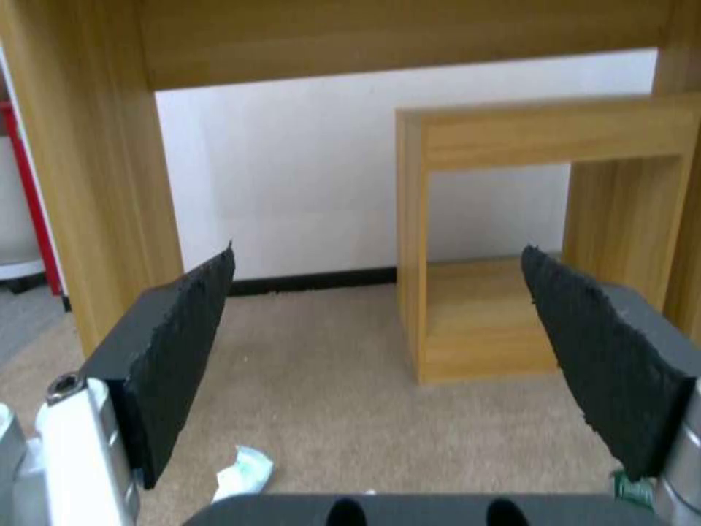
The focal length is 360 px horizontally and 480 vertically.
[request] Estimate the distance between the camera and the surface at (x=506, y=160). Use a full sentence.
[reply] In camera coordinates, the surface at (x=506, y=160) has a depth of 743 millimeters.
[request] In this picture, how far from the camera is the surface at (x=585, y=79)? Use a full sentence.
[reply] The depth of the surface at (x=585, y=79) is 1171 millimeters.
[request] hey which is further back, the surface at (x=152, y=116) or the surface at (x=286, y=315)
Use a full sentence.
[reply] Of the surface at (x=152, y=116) and the surface at (x=286, y=315), the more distant from the viewpoint is the surface at (x=286, y=315).
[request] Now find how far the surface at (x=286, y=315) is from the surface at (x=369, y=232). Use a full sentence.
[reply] The direct distance between the surface at (x=369, y=232) and the surface at (x=286, y=315) works out to 368 millimeters.
